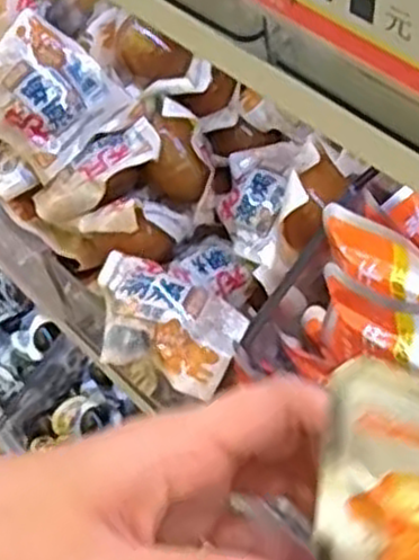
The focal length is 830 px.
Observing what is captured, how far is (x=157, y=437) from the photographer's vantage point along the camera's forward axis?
0.787ft

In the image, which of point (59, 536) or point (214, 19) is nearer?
point (59, 536)

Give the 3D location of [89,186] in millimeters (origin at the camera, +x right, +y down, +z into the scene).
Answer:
(-59, -46, 408)

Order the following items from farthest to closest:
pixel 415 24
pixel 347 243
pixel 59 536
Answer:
1. pixel 347 243
2. pixel 59 536
3. pixel 415 24

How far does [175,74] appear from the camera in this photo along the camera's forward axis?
0.430 metres

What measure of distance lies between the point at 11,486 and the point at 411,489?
0.111 metres

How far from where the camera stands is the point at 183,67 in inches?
16.86

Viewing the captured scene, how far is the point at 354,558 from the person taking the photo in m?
0.219

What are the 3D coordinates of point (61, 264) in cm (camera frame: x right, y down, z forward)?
(-7.7, -0.9, 44.3)

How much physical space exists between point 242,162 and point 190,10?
0.550ft

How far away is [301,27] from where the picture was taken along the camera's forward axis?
0.225m

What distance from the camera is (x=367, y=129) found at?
24.4 centimetres

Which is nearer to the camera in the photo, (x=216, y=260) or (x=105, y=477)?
(x=105, y=477)

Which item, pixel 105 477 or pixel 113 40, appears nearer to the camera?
pixel 105 477

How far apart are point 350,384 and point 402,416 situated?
0.048ft

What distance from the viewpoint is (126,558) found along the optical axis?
0.224 metres

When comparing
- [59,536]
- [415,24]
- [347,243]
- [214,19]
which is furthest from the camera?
[347,243]

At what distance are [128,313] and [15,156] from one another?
120 mm

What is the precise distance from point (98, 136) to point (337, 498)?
0.882 ft

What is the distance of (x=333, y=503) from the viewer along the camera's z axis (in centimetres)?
21.7

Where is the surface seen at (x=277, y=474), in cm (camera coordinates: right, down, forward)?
(2.2, 6.1, 27.1)

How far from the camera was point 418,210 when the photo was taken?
36.4 cm

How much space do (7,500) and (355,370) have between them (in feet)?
0.344
